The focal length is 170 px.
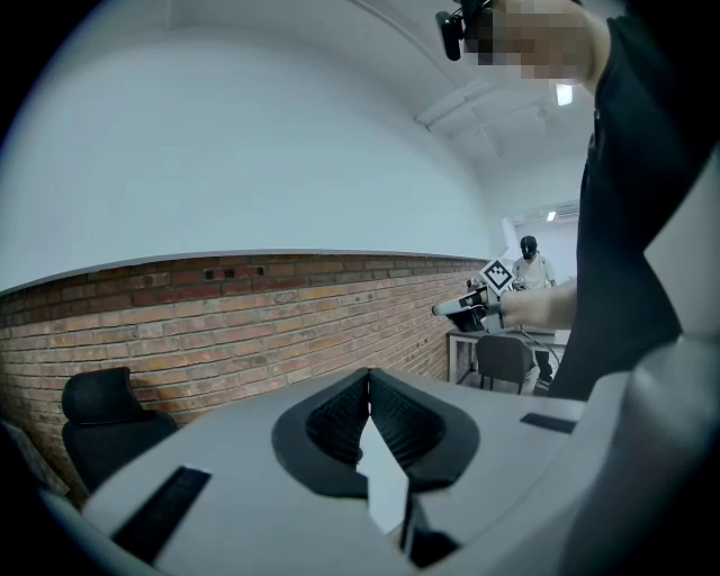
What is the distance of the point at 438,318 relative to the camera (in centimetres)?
135.9

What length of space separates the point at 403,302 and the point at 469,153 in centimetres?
277.3

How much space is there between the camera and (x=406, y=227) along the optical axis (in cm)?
93.9

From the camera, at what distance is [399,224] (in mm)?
908

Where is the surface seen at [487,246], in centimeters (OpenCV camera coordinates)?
(179.0, -57.7, 206.8)

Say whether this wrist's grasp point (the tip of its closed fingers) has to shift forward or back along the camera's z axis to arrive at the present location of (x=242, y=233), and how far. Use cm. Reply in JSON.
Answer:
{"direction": "forward", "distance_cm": 35.3}

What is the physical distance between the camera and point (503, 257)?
2.346 m

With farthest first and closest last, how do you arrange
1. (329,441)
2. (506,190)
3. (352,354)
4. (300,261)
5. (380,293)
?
(506,190)
(380,293)
(352,354)
(300,261)
(329,441)

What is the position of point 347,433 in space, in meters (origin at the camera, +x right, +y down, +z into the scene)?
(-0.008, 0.083, 0.079)

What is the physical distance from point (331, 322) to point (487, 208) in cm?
299.7

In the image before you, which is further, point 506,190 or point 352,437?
point 506,190

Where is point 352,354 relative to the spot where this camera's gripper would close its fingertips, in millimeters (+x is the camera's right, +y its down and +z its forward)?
(-56, 301, 741)

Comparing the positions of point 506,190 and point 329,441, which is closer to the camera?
point 329,441

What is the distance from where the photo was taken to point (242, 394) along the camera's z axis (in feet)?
1.743

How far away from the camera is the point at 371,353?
0.927 meters

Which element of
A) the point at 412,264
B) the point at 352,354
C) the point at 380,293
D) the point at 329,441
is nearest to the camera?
the point at 329,441

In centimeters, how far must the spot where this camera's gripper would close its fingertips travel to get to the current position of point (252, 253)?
60.2

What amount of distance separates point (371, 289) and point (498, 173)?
305.4 cm

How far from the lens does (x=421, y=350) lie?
1.205 meters

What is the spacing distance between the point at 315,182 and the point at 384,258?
57.0 cm

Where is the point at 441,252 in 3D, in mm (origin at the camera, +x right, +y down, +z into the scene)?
(589, -258, 1178)

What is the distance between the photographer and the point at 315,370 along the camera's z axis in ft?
2.385

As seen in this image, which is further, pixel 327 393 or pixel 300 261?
pixel 300 261

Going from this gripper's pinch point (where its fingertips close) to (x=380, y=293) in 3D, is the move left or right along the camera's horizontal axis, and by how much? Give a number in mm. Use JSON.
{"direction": "right", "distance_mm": 102}

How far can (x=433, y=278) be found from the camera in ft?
4.382

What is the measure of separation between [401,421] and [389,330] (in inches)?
38.34

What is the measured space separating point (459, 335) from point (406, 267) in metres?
0.820
